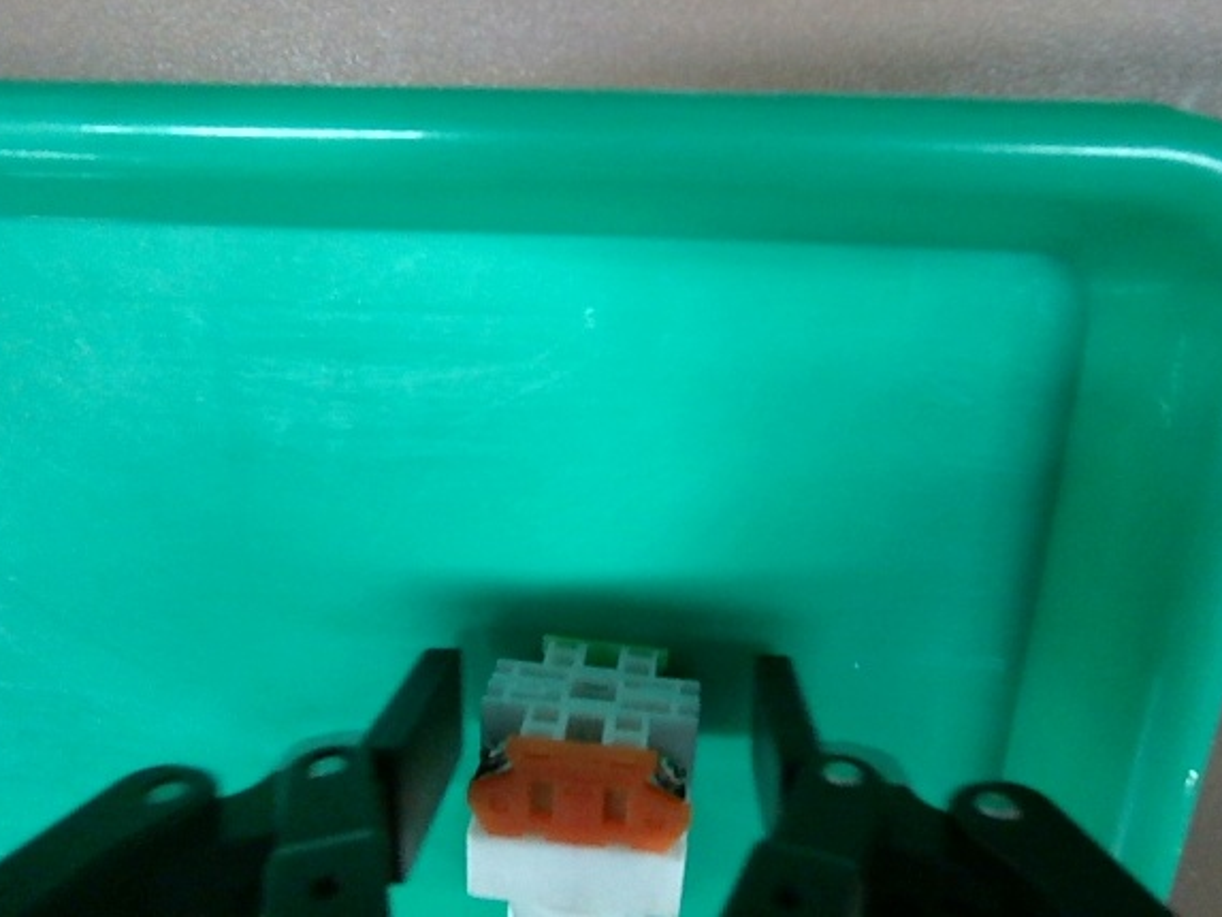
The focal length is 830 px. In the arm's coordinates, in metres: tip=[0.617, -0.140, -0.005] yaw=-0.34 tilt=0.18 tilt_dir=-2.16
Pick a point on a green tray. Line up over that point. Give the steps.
Green tray: pixel (913, 395)
Where the gripper would land: (605, 726)
Offset right in the image ≈ 0.055 m
Offset up in the image ≈ 0.068 m
Image right, in the arm's axes = (cos(yaw), sin(yaw)) = (cos(-0.34), sin(-0.34)) = (0.943, -0.333)
Image up, in the arm's axes = (-sin(yaw), cos(yaw)) = (0.333, 0.943)
Move = offset right × image right + offset up × image up = 0.055 × (0.943, -0.333) + 0.068 × (0.333, 0.943) = (0.075, 0.046) m
New position = tip + move = (0.617, -0.140) + (0.075, 0.046) = (0.692, -0.094) m
Length of the move = √(0.075² + 0.046²) = 0.088 m
Lined up before the move (within 0.02 m)? 0.088 ≥ 0.02, so no
